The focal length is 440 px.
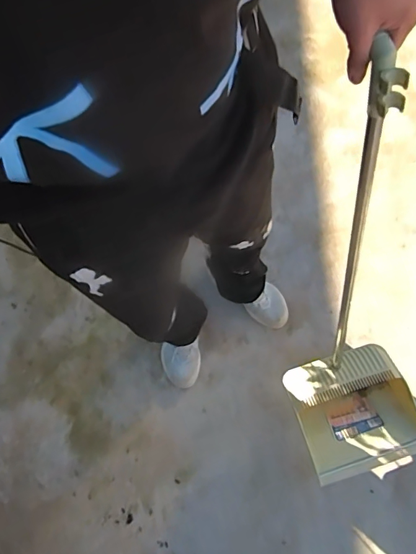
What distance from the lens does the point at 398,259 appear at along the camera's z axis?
1.283 metres

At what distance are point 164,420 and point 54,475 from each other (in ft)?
1.033

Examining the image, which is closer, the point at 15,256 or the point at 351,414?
the point at 351,414

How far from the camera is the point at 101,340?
1.230 meters

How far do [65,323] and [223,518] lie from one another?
2.184 ft

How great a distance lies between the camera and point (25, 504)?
1.111 metres

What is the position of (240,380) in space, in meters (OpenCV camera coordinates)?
(0.087, 0.281, 1.184)

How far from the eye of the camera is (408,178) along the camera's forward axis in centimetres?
134.9

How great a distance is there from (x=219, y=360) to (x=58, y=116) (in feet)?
3.314

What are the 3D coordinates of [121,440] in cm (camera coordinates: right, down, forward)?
(-22.8, 43.0, 114.8)

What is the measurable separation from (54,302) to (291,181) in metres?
0.772

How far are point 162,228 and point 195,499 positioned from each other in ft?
2.842

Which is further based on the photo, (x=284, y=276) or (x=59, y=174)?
(x=284, y=276)

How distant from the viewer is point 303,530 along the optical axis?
1.072 meters

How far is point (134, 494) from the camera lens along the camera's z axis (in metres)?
1.112

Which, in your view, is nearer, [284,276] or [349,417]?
[349,417]

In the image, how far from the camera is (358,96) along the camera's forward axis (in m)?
1.391

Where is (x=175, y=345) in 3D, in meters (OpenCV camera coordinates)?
(-0.083, 0.177, 1.129)

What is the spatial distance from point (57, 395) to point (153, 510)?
1.281ft

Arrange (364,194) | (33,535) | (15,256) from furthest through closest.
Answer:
(15,256) → (33,535) → (364,194)

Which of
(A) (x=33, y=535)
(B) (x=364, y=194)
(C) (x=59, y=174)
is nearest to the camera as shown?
(C) (x=59, y=174)

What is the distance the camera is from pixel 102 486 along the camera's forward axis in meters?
1.127

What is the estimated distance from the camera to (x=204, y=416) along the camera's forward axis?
45.76 inches
